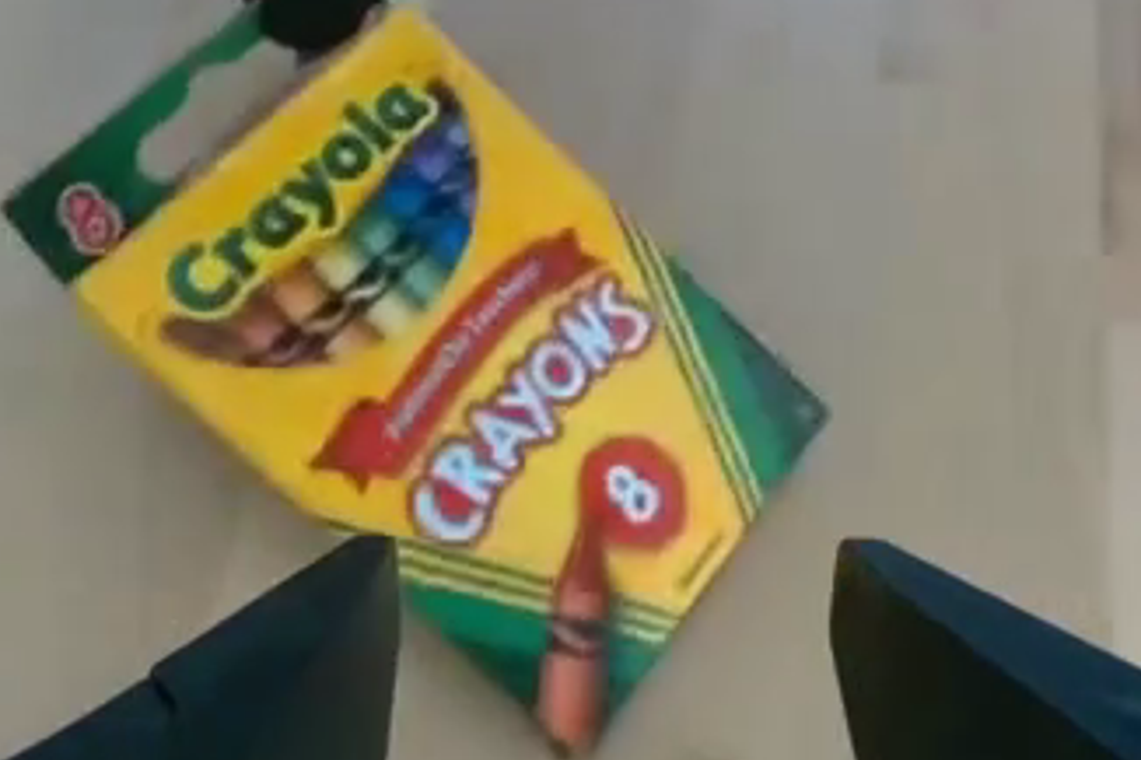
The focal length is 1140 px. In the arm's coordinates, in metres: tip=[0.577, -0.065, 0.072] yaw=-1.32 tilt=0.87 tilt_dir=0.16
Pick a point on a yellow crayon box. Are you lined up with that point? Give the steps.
Yellow crayon box: at (369, 271)
Spot straight below the gripper: (538, 733)
Offset right in the picture ≈ -0.027 m
Offset up in the picture ≈ 0.061 m
Picture right, in the arm's axes = (cos(yaw), sin(yaw)) = (cos(-1.32), sin(-1.32)) = (0.248, -0.969)
Picture up, in the arm's axes = (-sin(yaw), cos(yaw)) = (0.969, 0.248)
Move = offset right × picture right + offset up × picture up = -0.027 × (0.248, -0.969) + 0.061 × (0.969, 0.248) = (0.052, 0.041) m
New position = tip + move = (0.577, -0.065) + (0.052, 0.041) = (0.629, -0.024) m
Distance to move = √(0.052² + 0.041²) = 0.066 m
Lined up (within 0.02 m)? 0.066 ≥ 0.02, so no
